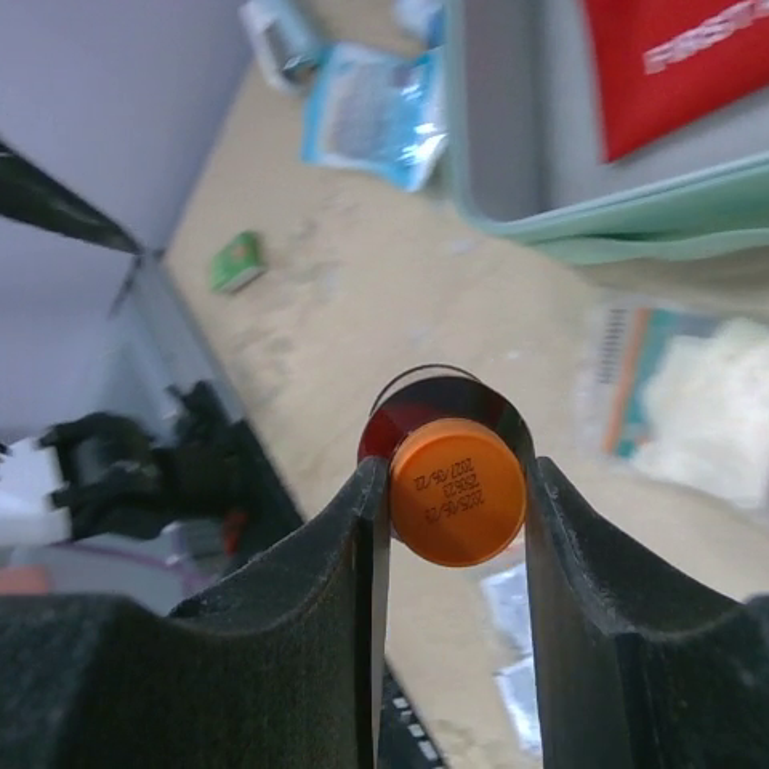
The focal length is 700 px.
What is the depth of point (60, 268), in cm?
69.9
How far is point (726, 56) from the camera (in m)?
0.321
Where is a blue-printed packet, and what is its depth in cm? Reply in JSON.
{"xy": [702, 377], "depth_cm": 34.2}
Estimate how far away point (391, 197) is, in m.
0.502
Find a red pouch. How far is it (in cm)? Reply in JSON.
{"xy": [688, 52], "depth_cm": 33.3}
